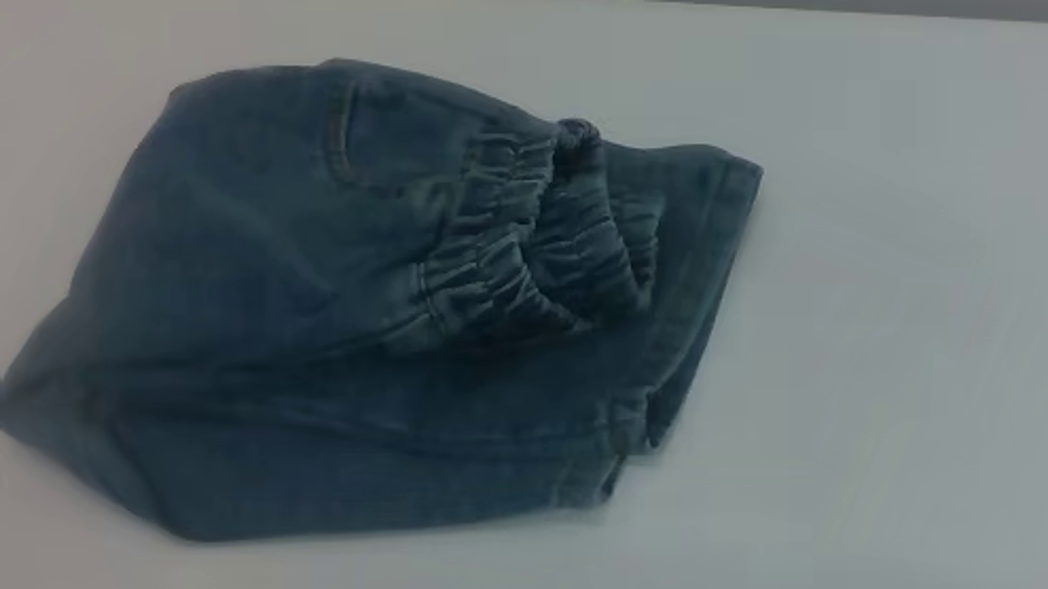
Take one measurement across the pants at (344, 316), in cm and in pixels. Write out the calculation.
Actual size ≈ 28.2 cm
Opposite edges: (85, 251), (683, 402)
Apparent size = √((683 − 85)² + (402 − 251)²) = 617 px
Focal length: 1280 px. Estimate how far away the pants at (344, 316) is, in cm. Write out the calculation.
Depth = focal length × actual size ÷ apparent size = 1280 × 28.2 ÷ 617 = 58.5 cm
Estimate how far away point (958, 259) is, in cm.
62.0
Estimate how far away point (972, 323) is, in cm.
59.4
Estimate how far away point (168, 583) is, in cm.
50.5
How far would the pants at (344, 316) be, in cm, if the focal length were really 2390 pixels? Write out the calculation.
Depth = focal length × actual size ÷ apparent size = 2390 × 28.2 ÷ 617 = 109.2 cm
